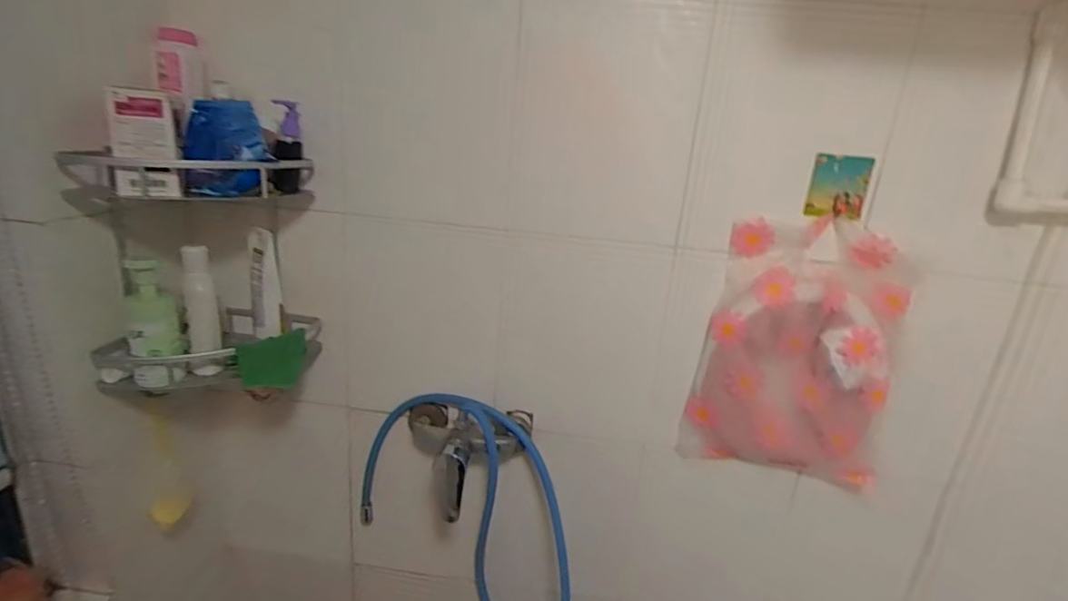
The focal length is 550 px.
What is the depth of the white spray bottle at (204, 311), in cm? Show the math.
Edges: (194, 246), (209, 376)
Actual size ≈ 17.9 cm
Size in pixels = √((209 - 194)² + (376 - 246)²) = 131 px
Depth = focal length · actual size / size in pixels = 550 · 17.9 / 131 = 75.2 cm
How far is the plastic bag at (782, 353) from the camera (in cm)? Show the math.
Edges: (827, 216), (772, 466)
Actual size ≈ 37.7 cm
Size in pixels = √((827 - 772)² + (466 - 216)²) = 256 px
Depth = focal length · actual size / size in pixels = 550 · 37.7 / 256 = 81.0 cm
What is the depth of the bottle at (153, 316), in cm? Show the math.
Edges: (151, 259), (156, 388)
Actual size ≈ 16.8 cm
Size in pixels = √((156 - 151)² + (388 - 259)²) = 129 px
Depth = focal length · actual size / size in pixels = 550 · 16.8 / 129 = 71.6 cm
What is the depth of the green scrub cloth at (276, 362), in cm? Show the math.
Edges: (235, 354), (307, 354)
Actual size ≈ 10.4 cm
Size in pixels = 307 - 235 = 72 px
Depth = focal length · actual size / size in pixels = 550 · 10.4 / 72 = 79.4 cm
